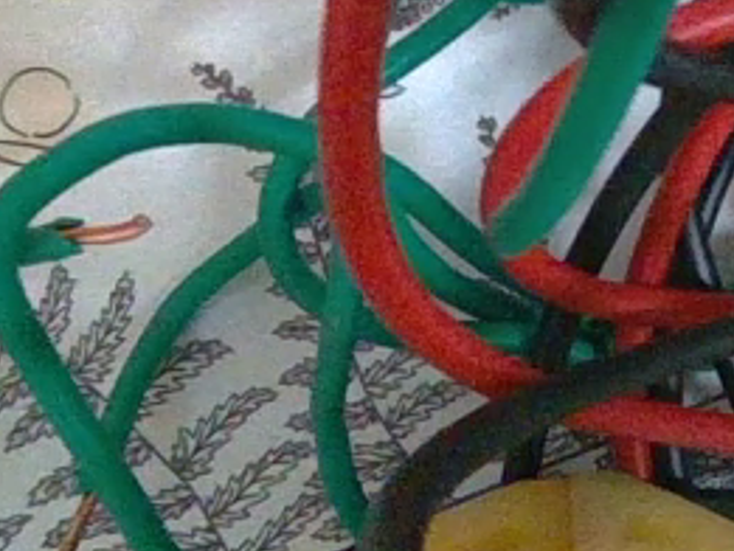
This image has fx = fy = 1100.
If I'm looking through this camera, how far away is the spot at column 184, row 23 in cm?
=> 11.0
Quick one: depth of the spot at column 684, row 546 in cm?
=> 7.7
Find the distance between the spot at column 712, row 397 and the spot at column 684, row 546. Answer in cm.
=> 2.8
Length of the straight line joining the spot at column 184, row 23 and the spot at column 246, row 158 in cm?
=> 1.5
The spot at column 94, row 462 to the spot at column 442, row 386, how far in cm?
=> 3.2
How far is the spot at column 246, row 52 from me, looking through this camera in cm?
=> 10.9
